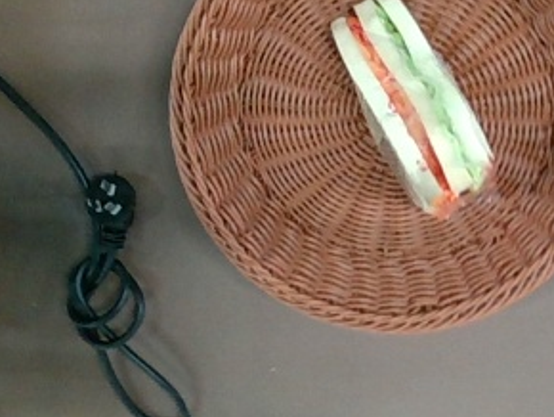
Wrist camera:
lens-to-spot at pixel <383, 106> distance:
43 cm
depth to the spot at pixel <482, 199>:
51 cm
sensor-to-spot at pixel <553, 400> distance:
57 cm
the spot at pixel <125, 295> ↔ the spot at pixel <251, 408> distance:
14 cm
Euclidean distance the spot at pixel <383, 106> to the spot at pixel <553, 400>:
30 cm
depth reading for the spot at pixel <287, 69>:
51 cm
